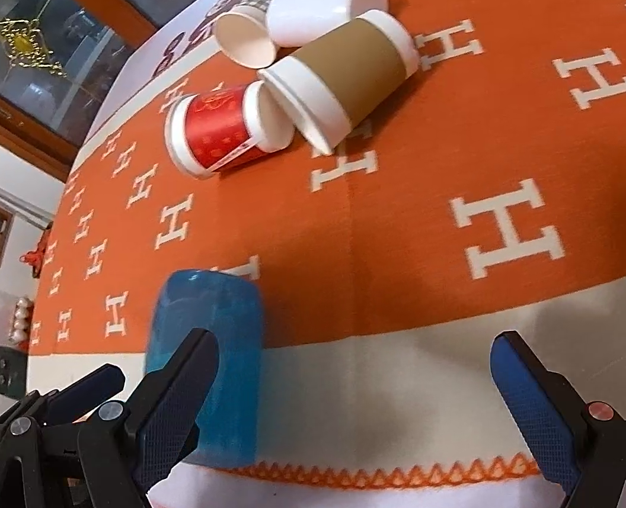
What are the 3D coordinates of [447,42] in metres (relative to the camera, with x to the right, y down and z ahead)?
(0.096, -0.157, 0.224)

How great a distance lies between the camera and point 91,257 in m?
0.428

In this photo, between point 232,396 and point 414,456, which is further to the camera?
point 232,396

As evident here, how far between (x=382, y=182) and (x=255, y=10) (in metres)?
0.222

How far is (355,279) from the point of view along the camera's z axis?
20.2 cm

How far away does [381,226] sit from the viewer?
0.204 meters

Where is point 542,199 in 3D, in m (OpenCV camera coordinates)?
(0.115, -0.027, 0.156)

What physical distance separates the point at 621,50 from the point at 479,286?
19.1 cm

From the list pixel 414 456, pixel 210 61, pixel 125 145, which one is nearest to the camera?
pixel 414 456

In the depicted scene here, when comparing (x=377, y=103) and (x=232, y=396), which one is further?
(x=377, y=103)

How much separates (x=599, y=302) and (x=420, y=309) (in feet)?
0.294

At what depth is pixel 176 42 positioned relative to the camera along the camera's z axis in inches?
23.29

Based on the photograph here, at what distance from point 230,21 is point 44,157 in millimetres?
1360

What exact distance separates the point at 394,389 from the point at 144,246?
288 mm

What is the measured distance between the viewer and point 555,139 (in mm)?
160

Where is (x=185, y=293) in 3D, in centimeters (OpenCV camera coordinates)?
(-7.2, 2.2, 19.7)

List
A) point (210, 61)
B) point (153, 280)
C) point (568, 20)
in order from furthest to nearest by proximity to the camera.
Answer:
1. point (210, 61)
2. point (153, 280)
3. point (568, 20)

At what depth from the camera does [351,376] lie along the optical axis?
18.4 cm

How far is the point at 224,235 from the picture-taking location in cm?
27.8

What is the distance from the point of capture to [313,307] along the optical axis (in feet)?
0.693

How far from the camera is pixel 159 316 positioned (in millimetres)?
196

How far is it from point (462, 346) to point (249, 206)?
18.4cm

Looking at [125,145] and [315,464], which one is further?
[125,145]
